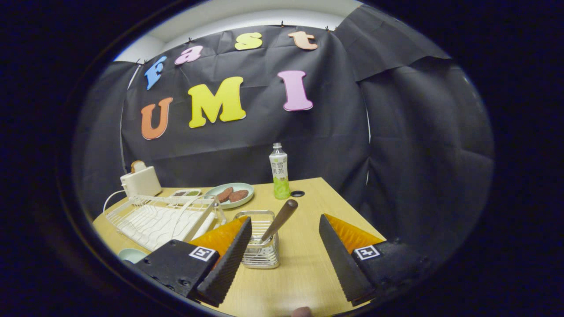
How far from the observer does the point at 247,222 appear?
0.421 ft

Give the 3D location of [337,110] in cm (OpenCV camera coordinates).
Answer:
(29.3, -34.2, 72.6)

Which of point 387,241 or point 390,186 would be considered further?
point 390,186

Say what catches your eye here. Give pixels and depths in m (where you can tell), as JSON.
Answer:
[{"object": "white wire dish rack", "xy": [159, 218]}, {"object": "small wire basket", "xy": [261, 246]}, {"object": "white toaster", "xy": [141, 181]}, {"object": "small tray", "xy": [186, 193], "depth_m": 0.525}, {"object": "pale green plate", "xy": [220, 190], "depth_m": 0.561}, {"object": "drink bottle", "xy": [279, 176], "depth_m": 0.457}]

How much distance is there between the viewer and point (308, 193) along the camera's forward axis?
504 mm

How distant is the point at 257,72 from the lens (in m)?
0.659

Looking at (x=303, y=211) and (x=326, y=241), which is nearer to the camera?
(x=326, y=241)

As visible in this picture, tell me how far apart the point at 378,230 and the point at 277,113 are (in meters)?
0.999

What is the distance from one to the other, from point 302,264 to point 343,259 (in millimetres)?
187

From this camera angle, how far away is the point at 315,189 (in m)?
0.532

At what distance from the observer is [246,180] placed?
0.755 metres

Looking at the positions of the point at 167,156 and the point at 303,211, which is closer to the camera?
the point at 303,211

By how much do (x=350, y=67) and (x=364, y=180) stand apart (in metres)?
0.868

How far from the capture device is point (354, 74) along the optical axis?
0.663 m

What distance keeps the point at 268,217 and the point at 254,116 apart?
580 mm

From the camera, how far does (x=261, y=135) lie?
72.4cm

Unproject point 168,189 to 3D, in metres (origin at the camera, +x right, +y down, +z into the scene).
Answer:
(-0.701, 0.183, 0.608)

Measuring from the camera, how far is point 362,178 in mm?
793
